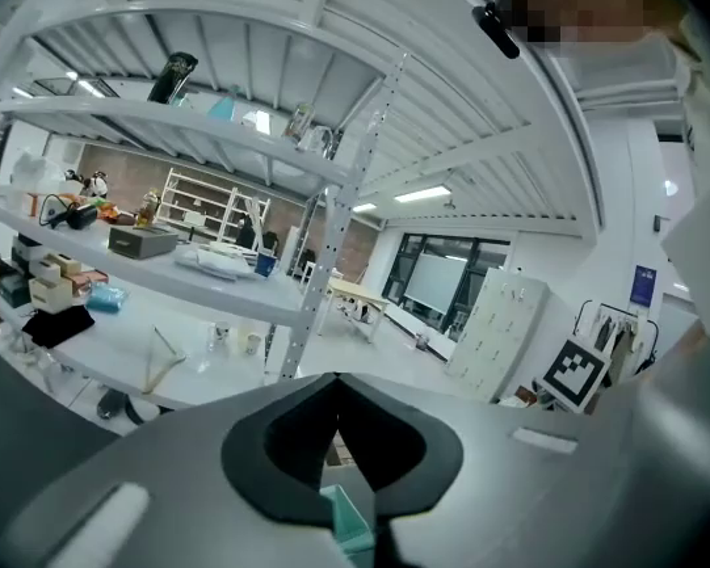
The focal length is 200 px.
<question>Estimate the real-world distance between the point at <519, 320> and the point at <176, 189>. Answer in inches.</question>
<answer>~294.5 in</answer>
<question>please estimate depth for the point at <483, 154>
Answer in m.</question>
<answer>~1.674 m</answer>
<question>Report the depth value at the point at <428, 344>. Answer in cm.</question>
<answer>~395.8 cm</answer>
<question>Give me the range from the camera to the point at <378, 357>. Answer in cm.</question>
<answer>~285.5 cm</answer>
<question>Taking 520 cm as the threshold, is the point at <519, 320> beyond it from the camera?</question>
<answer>no</answer>
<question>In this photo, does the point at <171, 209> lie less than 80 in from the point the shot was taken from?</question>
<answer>no</answer>
